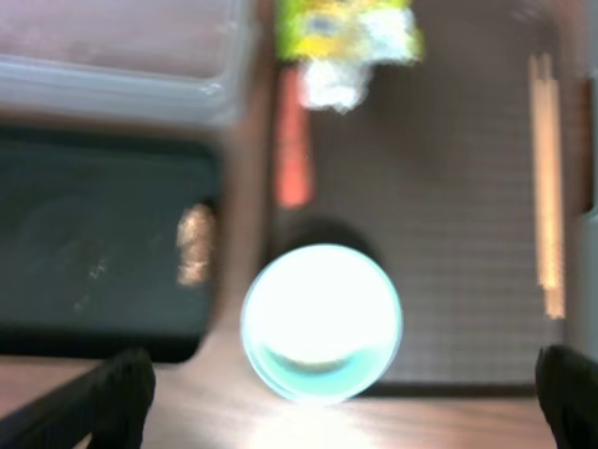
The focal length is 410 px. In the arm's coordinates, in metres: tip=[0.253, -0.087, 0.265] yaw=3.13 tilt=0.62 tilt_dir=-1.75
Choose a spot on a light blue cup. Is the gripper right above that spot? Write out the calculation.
Light blue cup: pixel (322, 319)
Going straight down, the gripper lands at: (309, 308)
Gap right in the picture: about 0.012 m
Gap up in the picture: about -0.010 m
Picture right, in the arm's axes = (cos(yaw), sin(yaw)) = (cos(3.13), sin(3.13)) = (-1.000, 0.012)
Picture up, in the arm's axes = (-sin(yaw), cos(yaw)) = (-0.012, -1.000)
Move = gap right * picture right + gap up * picture up = 0.012 * (-1.000, 0.012) + (-0.010) * (-0.012, -1.000) = (-0.012, 0.010) m
Goal = tip + move = (0.253, -0.087) + (-0.012, 0.010) = (0.241, -0.077) m
Length of the move = sqrt((-0.012)^2 + 0.010^2) = 0.016 m
Lined up (within 0.02 m)? 0.016 < 0.02, so yes
